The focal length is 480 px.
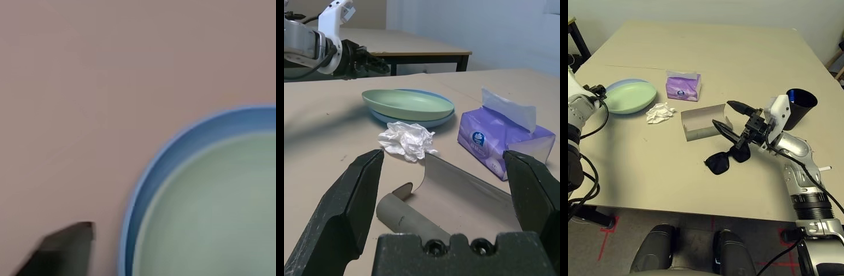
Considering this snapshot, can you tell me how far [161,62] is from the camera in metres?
0.298

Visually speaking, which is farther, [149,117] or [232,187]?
[149,117]

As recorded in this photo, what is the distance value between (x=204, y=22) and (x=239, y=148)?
0.128 m

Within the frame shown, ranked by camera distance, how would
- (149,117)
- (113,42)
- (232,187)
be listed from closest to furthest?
1. (232,187)
2. (149,117)
3. (113,42)

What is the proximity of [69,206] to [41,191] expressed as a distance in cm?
1.5

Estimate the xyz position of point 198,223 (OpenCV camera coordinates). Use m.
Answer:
(0.028, 0.039, 0.213)

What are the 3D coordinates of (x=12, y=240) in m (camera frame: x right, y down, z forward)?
(-0.053, 0.044, 0.202)

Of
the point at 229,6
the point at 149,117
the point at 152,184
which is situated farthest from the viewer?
the point at 229,6

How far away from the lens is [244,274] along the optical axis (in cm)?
20.3

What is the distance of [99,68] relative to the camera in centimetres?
28.2

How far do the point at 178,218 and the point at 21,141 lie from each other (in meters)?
0.087

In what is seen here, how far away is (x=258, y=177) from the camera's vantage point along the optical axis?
23.9 centimetres

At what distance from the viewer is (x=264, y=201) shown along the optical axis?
23.1 cm

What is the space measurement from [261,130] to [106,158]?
8.3 centimetres

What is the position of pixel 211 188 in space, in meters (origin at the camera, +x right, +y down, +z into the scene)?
(0.036, 0.024, 0.226)

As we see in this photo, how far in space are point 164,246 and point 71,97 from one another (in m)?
0.104

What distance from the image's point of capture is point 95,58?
0.942 feet

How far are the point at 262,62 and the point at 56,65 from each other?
0.137 m

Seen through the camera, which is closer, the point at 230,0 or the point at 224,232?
the point at 224,232

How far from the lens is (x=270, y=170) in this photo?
0.242 meters

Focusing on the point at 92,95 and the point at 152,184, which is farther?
the point at 92,95

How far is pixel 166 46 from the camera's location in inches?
12.14

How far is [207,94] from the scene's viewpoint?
28.7 cm
